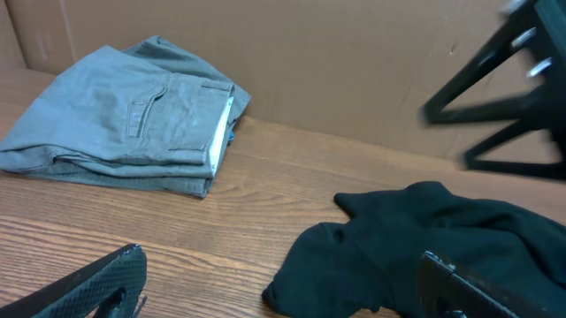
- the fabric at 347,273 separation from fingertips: 0.192 meters
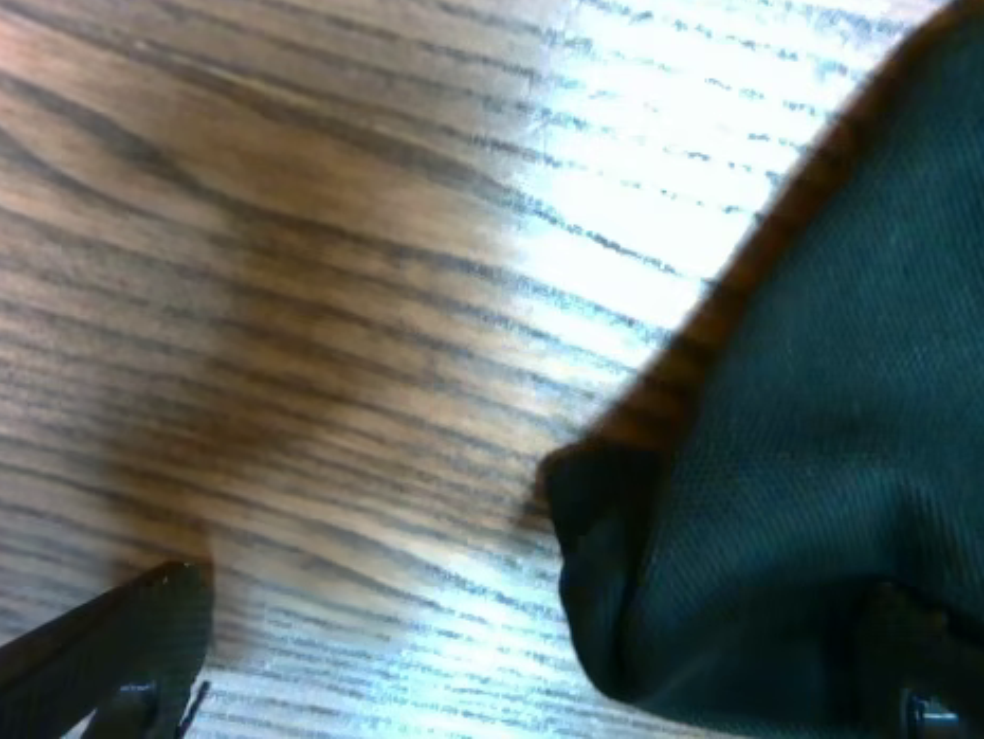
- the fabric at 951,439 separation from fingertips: 0.064 meters
